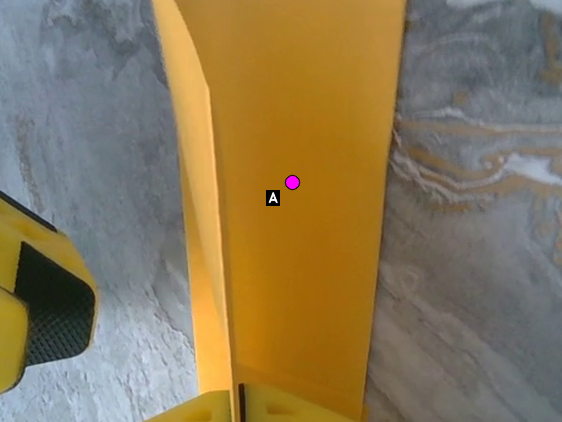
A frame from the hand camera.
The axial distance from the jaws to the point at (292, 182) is 3.1 cm.
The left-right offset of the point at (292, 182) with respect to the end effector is 1.2 cm right.
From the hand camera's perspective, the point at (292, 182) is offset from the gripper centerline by 3.7 cm up.
